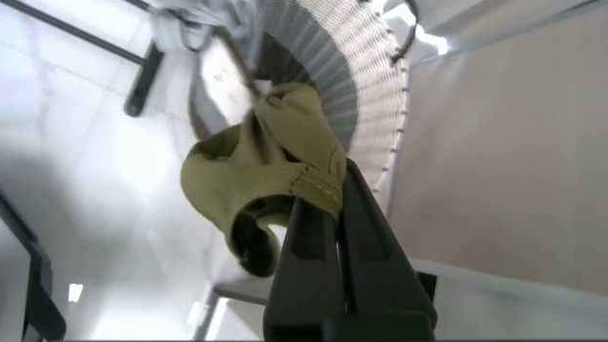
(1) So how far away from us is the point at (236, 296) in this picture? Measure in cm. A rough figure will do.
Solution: Around 89 cm.
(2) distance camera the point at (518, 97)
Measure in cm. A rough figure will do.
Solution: 95 cm from the camera.
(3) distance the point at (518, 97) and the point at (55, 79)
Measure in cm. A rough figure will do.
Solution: I get 125 cm.
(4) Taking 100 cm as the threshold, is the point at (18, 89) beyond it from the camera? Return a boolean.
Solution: false
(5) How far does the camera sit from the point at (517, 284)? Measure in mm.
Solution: The depth is 793 mm.
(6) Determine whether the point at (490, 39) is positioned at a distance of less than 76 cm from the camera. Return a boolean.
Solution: false
